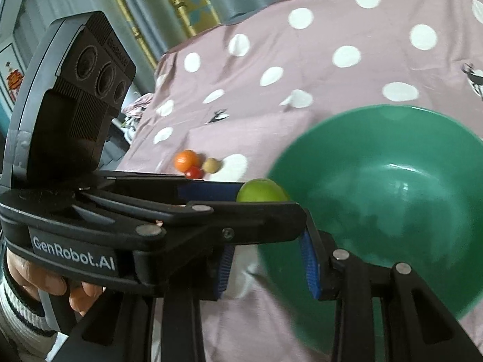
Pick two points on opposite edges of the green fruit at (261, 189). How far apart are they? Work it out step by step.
Actual size ≈ 2.6 cm
Edge pixels: (239, 190), (283, 189)
Apparent size = √((283 − 239)² + (190 − 189)²) = 44 px
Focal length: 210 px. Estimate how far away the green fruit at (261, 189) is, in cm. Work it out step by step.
Depth = focal length × actual size / apparent size = 210 × 2.6 / 44 = 12.4 cm
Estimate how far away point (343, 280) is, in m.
0.063
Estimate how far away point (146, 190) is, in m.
0.118
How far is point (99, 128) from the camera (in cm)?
9.6
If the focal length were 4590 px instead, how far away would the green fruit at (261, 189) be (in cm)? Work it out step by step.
Depth = focal length × actual size / apparent size = 4590 × 2.6 / 44 = 271.2 cm
